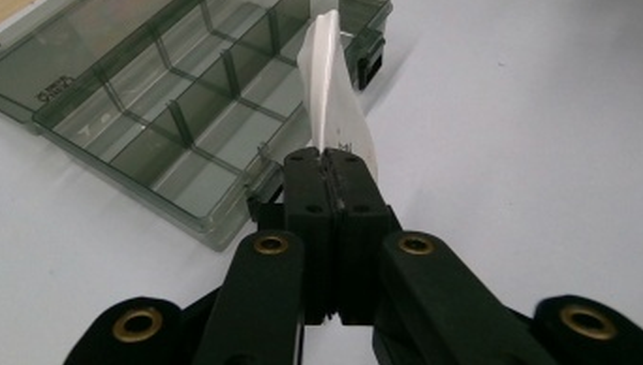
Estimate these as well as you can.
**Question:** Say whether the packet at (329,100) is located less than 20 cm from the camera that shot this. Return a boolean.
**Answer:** true

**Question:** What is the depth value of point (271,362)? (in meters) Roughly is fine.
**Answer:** 0.05

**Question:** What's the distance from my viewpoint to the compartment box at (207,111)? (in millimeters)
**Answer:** 252

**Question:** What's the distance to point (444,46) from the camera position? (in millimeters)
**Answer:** 301

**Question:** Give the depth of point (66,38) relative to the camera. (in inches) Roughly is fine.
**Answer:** 12

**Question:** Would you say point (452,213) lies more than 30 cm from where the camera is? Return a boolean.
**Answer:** false

